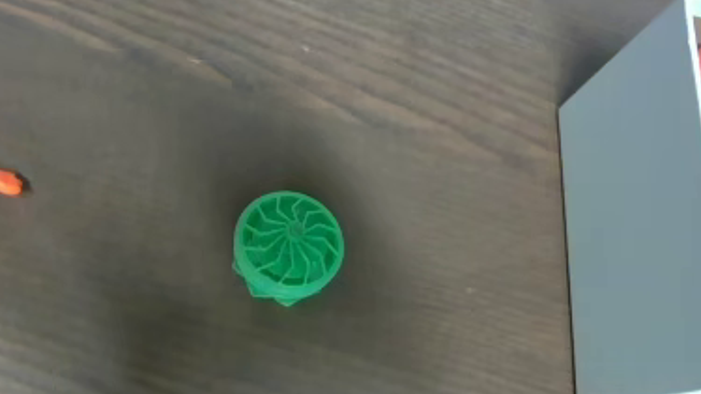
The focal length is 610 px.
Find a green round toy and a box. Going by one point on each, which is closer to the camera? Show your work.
Green round toy: at (288, 247), depth ≈ 27.9 cm
Box: at (672, 366), depth ≈ 25.2 cm
Depths: 25.2 < 27.9
Closer: box
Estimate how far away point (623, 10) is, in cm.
41.5
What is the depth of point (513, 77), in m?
0.38
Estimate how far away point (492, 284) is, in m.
0.33
